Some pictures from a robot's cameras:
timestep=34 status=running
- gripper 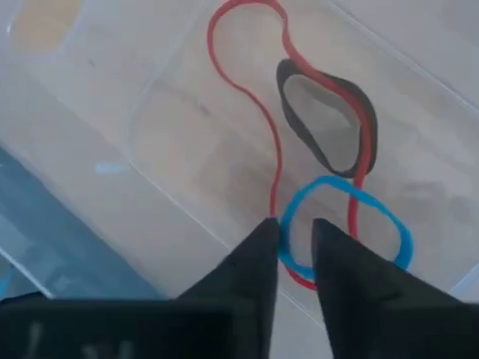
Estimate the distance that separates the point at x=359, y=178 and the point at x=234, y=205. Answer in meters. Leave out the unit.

0.059

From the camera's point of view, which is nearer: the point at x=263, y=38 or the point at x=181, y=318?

point at x=181, y=318

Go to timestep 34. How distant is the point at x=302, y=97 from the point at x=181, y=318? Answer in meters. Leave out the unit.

0.125

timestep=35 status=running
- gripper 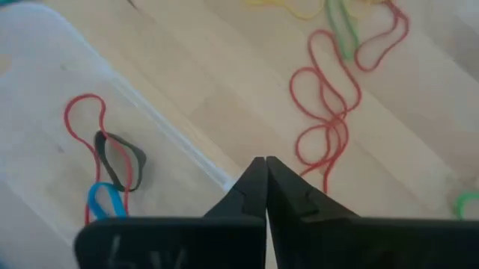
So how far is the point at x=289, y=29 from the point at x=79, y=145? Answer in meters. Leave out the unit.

0.221

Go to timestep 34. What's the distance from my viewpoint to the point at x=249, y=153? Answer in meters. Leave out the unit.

0.152

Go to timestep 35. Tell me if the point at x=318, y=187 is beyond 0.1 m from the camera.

yes

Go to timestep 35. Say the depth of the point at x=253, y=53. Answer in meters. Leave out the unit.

0.235

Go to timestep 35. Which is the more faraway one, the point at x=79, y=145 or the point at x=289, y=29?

point at x=289, y=29

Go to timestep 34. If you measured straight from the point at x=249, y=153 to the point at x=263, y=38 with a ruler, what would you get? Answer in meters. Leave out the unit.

0.052

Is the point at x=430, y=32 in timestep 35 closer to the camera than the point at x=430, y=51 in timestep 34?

no

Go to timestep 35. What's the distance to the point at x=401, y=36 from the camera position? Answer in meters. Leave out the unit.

0.251

